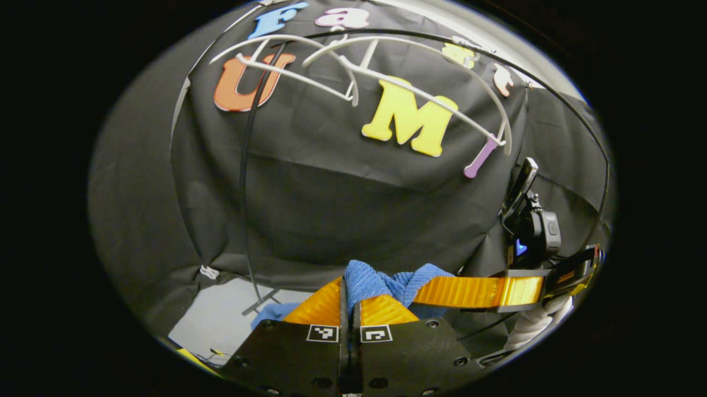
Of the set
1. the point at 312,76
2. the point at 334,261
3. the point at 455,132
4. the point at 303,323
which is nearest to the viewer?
the point at 303,323

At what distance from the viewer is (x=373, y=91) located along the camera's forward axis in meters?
0.47

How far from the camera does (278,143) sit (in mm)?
533

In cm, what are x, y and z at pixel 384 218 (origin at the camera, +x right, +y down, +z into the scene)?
(13.8, 7.8, 74.6)

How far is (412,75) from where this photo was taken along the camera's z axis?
1.478 feet

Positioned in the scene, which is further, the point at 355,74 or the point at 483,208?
the point at 483,208

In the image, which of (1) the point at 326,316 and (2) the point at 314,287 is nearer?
(1) the point at 326,316

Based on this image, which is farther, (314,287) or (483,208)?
(314,287)

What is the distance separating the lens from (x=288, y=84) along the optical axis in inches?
16.88

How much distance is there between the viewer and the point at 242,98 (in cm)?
41.9

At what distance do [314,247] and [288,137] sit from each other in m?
0.57

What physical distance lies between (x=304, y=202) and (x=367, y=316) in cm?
61.9

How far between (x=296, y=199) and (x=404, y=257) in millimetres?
635

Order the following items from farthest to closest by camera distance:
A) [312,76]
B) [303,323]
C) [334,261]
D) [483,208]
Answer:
[334,261], [483,208], [312,76], [303,323]

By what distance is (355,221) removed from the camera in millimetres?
741

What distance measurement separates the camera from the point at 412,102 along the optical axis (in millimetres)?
494

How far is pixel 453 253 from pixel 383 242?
37.8cm

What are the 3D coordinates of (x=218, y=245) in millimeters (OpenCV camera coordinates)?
(-743, 271, 747)

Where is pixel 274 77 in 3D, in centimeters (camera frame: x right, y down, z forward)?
(-26.0, -47.4, 40.0)

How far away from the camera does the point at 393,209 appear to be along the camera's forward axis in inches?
28.37

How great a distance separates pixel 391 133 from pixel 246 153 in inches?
18.07

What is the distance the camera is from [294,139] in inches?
21.02

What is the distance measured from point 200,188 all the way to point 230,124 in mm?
364
